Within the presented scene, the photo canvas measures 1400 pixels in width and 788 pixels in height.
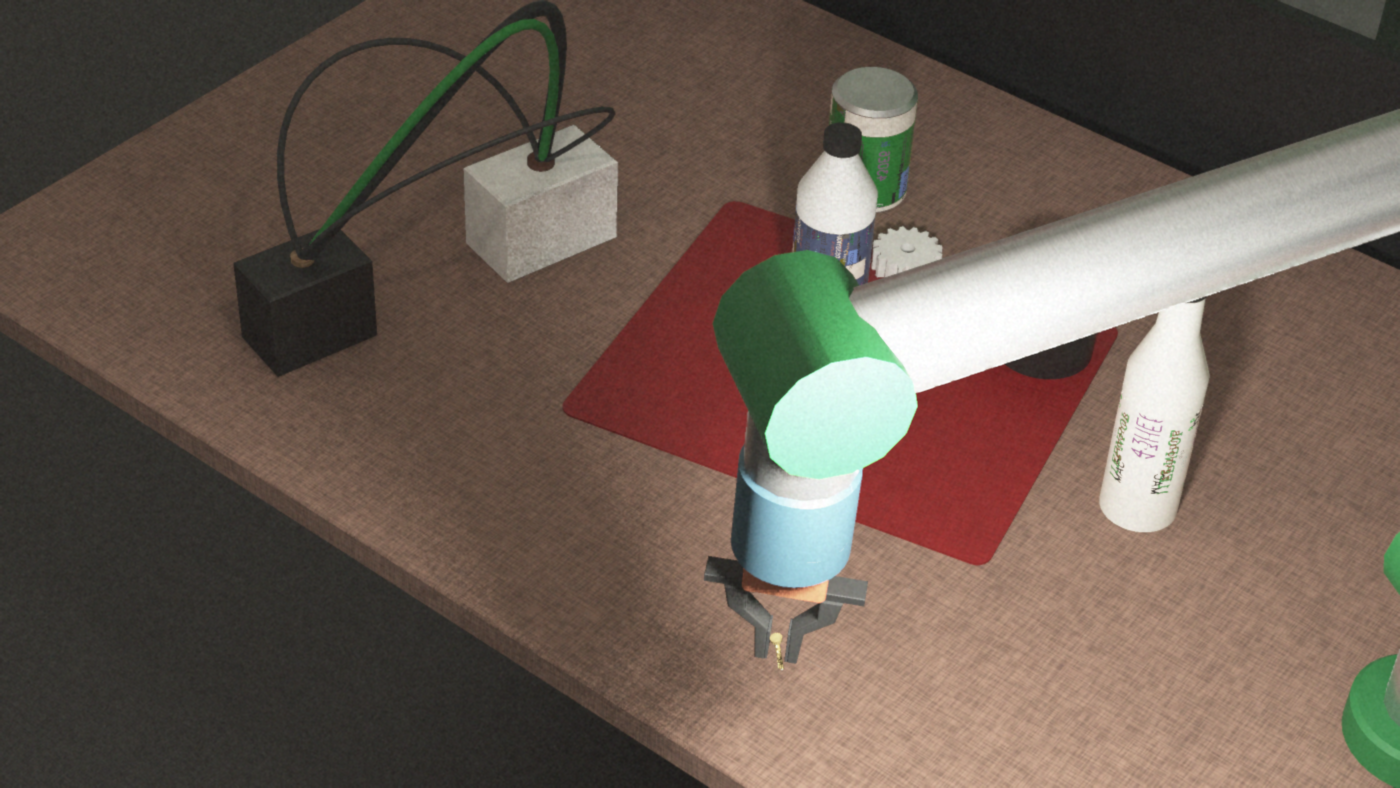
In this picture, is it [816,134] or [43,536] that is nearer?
[816,134]

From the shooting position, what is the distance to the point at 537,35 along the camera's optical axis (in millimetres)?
2305

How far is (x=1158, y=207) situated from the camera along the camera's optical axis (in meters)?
1.262

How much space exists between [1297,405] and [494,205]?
0.675 meters

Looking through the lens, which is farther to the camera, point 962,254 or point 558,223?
point 558,223

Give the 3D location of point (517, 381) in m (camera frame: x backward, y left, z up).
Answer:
(-1.935, 0.147, 0.010)

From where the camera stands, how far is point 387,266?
6.684 ft

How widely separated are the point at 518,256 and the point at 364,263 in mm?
153

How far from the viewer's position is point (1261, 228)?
1.260m

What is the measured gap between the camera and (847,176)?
189.1 cm

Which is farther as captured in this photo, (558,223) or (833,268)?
(558,223)

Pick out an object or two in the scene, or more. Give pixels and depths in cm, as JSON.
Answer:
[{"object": "bottle", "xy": [1157, 422], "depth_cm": 176.0}]

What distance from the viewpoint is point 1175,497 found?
182.2 centimetres

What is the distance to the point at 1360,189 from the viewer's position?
4.155 ft

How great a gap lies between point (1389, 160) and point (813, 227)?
2.298 ft

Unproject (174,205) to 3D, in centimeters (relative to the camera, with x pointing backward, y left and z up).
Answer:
(-208.8, 45.5, 16.3)

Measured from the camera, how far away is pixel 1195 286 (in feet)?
4.152

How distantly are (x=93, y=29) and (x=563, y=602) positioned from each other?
216.1 cm
